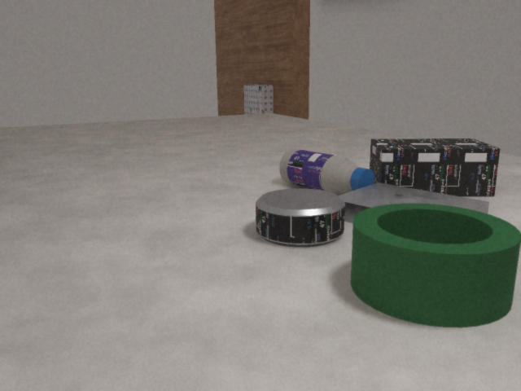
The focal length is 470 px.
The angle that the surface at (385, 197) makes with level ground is 1 degree.
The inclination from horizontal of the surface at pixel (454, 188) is 90 degrees.
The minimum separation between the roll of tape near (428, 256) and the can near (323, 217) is 1.9 inches.
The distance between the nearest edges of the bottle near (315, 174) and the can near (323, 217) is 3.3 inches.
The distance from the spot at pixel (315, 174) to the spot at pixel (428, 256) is 12.4 inches.
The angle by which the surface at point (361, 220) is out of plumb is 90 degrees.
